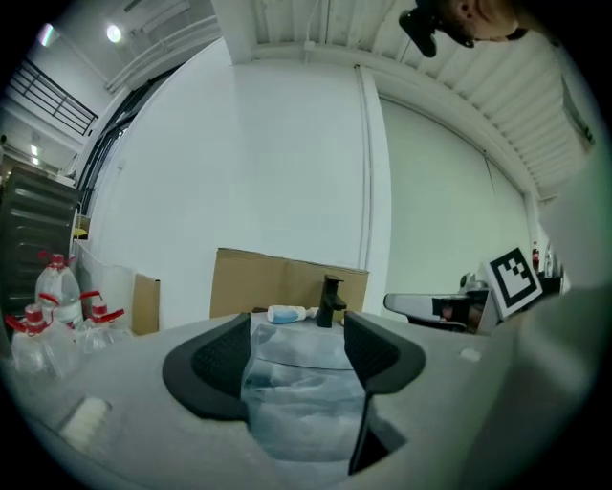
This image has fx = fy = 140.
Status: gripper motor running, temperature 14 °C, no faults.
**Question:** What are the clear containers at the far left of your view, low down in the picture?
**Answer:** Plastic jugs with red caps

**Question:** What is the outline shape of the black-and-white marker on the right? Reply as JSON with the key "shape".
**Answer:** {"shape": "square"}

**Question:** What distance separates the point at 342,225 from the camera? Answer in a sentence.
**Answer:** I'd estimate 23.1 inches.

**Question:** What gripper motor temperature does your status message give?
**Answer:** 14 °C

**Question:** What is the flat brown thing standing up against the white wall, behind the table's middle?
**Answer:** It looks like a sheet of cardboard.

